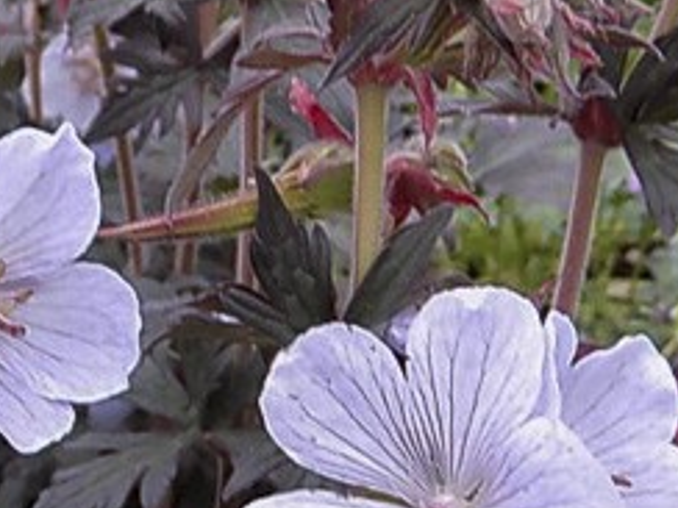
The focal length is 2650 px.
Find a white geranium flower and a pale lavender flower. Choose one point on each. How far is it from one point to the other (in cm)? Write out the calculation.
White geranium flower: pixel (646, 492), depth ~ 25.5 cm
Pale lavender flower: pixel (432, 462), depth ~ 25.6 cm
Offset across the image ~ 2.1 cm
Depth offset = 25.6 - 25.5 = 0.1 cm
Straight-line distance = sqrt(offset across the image**2 + depth offset**2) = sqrt(2.1**2 + 0.1**2) = 2.1 cm
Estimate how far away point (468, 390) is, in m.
0.250
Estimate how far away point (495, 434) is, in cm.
25.0
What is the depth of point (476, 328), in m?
0.248
